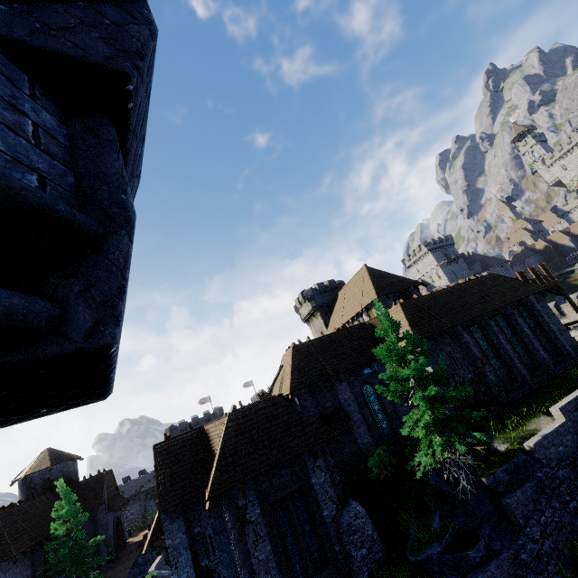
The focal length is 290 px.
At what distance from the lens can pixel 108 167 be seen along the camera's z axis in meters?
1.44

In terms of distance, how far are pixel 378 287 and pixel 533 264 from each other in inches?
2849

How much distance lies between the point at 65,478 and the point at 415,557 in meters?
39.8

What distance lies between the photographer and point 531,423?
53.4ft

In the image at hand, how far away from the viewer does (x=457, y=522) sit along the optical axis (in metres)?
12.7

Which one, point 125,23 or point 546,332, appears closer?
point 125,23

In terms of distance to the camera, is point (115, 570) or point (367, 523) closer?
point (367, 523)

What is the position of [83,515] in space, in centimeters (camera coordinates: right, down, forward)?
(-1772, 1951, 2492)

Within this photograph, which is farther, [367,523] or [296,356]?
[296,356]

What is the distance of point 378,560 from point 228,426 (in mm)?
9559

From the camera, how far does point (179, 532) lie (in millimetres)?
15031

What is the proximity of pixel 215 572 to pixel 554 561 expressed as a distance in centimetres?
1524

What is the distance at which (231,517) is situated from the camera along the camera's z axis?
13602 millimetres

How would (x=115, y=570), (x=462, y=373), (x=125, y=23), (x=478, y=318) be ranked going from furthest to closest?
(x=115, y=570), (x=478, y=318), (x=462, y=373), (x=125, y=23)

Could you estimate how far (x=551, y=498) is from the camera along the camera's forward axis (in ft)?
42.4

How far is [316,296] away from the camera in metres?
47.4

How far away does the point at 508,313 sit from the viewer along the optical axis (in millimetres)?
23656

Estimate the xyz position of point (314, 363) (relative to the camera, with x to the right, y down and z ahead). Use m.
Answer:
(1.90, 5.51, 21.36)

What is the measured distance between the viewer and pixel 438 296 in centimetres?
2441

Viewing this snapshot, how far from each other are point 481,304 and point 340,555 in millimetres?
20002

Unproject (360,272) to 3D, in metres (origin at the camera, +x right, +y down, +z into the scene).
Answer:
(9.63, -2.24, 38.78)

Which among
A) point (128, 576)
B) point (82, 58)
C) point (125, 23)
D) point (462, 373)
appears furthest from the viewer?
point (128, 576)

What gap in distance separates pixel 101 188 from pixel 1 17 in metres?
0.81
